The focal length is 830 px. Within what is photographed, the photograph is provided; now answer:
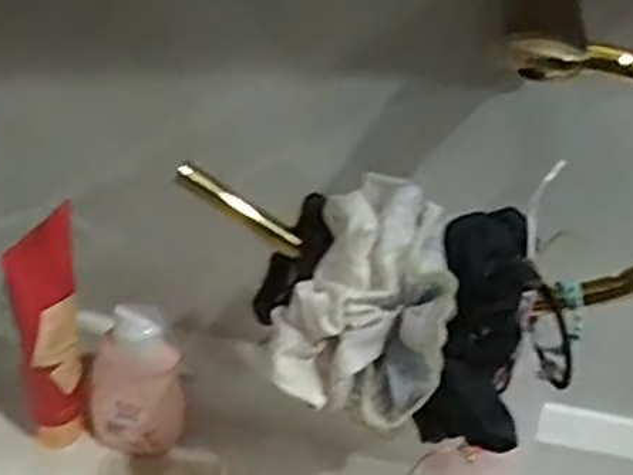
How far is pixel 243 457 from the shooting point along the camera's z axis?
0.53 meters

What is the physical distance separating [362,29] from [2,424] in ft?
1.11

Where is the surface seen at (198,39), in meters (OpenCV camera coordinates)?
(-0.059, -0.099, 0.411)

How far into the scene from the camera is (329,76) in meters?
0.41

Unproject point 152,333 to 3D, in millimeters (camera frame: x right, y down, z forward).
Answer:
(-91, 54, 461)

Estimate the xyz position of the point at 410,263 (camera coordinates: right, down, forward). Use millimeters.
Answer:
(38, 11, 337)

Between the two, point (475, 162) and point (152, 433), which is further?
point (152, 433)

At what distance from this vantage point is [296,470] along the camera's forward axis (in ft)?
1.74

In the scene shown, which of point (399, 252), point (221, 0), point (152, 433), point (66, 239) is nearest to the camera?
point (399, 252)

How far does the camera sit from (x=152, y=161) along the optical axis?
461 mm

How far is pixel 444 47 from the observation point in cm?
36.8

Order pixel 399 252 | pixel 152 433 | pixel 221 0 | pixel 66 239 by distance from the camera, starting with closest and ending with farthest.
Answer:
pixel 399 252, pixel 221 0, pixel 66 239, pixel 152 433

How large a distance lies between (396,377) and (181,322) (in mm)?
219

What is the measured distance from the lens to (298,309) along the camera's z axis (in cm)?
34.0

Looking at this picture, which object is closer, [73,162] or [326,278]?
[326,278]

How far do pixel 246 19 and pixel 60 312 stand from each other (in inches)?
7.46

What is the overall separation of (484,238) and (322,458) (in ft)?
0.80

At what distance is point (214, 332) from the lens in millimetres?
529

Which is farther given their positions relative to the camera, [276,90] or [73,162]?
[73,162]

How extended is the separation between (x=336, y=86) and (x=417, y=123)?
44mm

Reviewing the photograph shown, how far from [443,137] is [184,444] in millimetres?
263

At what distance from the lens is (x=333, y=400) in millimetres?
354

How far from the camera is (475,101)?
1.255 ft
